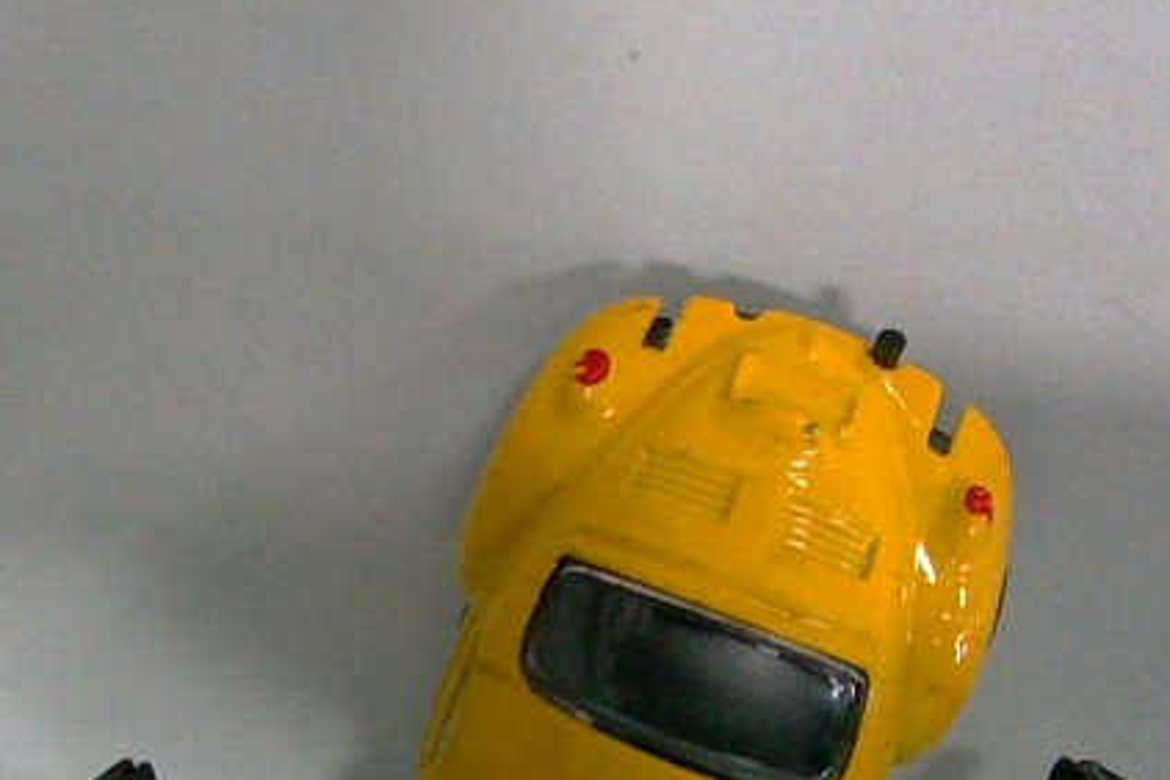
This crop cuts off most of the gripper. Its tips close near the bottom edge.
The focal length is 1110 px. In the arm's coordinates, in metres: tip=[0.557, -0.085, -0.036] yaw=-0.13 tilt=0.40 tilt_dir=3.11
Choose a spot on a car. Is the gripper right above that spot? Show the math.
Car: at (695, 742)
Going straight down, the gripper lands at: (582, 768)
Offset right in the image ≈ 0.010 m
Offset up in the image ≈ 0.013 m
Image right, in the arm's axes = (cos(yaw), sin(yaw)) = (cos(-0.13), sin(-0.13)) = (0.992, -0.130)
Image up, in the arm's axes = (-sin(yaw), cos(yaw)) = (0.130, 0.992)
Move = offset right * image right + offset up * image up = 0.010 * (0.992, -0.130) + 0.013 * (0.130, 0.992) = (0.012, 0.012) m
Target = tip + move = (0.557, -0.085) + (0.012, 0.012) = (0.569, -0.073) m
Length of the move = sqrt(0.012^2 + 0.012^2) = 0.017 m
Lined up (within 0.02 m)? 0.017 < 0.02, so yes
